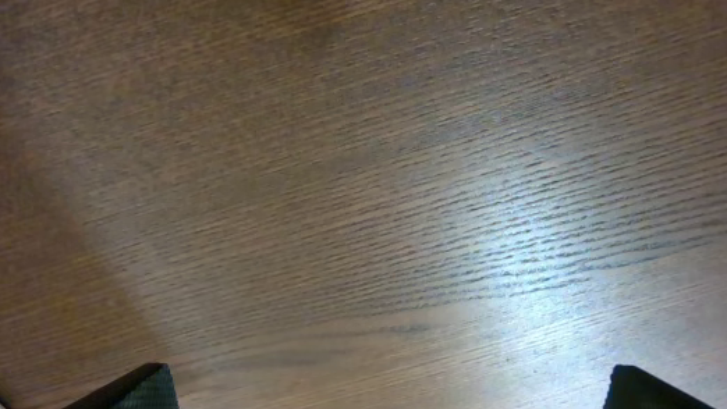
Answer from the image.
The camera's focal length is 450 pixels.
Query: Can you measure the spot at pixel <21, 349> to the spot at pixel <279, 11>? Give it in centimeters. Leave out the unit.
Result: 17.2
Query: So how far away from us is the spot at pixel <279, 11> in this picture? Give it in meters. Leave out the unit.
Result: 0.136
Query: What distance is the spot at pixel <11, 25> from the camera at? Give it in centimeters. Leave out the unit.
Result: 13.3
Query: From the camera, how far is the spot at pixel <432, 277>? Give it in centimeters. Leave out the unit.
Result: 18.6
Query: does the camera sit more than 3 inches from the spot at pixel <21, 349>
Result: Yes
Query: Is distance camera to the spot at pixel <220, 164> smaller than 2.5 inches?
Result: No
